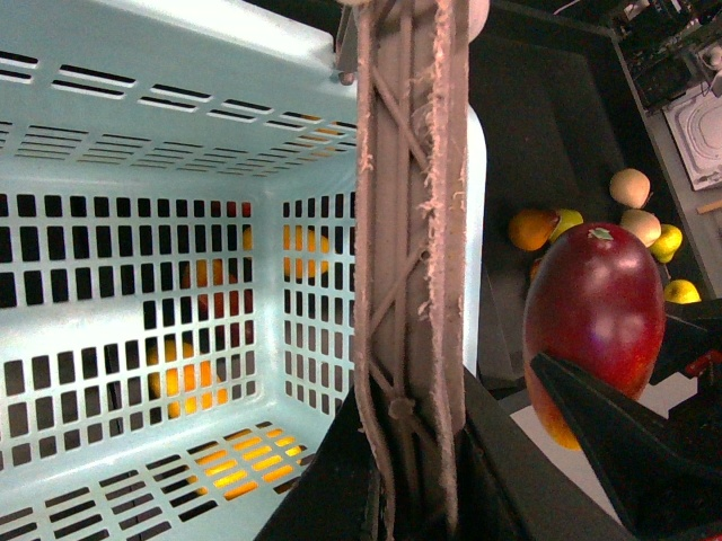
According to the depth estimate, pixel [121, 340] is 31 cm from the camera.
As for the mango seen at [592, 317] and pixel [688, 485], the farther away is the mango seen at [592, 317].
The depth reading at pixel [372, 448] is 7 cm.
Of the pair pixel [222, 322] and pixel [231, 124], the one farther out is pixel [222, 322].
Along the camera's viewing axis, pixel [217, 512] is 28 cm out.
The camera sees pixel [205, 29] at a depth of 14 cm.
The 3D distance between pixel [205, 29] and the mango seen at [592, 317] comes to 18 cm.
